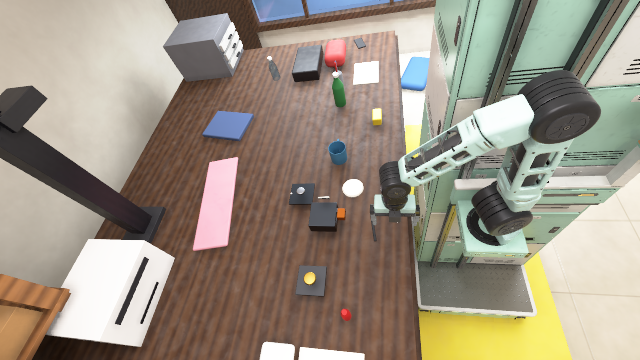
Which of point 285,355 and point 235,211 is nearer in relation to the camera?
point 285,355

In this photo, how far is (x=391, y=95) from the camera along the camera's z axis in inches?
69.55

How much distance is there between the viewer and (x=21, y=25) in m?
1.720

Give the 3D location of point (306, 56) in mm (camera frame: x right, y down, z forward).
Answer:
(-94, -856, 2034)

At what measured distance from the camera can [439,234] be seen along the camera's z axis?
1358 millimetres

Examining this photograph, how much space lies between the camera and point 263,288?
1.259m

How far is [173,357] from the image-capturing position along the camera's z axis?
1.173 meters

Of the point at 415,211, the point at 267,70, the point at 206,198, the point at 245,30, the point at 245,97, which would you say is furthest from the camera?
the point at 245,30

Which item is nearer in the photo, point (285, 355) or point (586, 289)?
point (285, 355)

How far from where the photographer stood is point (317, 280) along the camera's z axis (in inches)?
47.33

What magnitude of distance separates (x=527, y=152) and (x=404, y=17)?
2.712 meters

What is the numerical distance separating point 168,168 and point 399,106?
1434 mm

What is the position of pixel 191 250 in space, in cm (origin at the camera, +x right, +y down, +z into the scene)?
(-62.8, 34.5, 143.5)

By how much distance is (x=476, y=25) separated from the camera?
0.572m

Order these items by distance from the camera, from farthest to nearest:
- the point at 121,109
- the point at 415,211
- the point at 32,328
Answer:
1. the point at 121,109
2. the point at 32,328
3. the point at 415,211

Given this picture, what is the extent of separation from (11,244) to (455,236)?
2.382 metres

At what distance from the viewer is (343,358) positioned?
3.459ft

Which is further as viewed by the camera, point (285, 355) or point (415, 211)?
point (285, 355)

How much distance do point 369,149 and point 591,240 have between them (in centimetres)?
147.9

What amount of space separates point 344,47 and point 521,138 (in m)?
1.687

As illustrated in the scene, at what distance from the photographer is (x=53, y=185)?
3.777 ft

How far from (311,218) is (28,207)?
173.2 cm

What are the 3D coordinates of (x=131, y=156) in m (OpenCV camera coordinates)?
(-1.568, -0.195, 2.442)
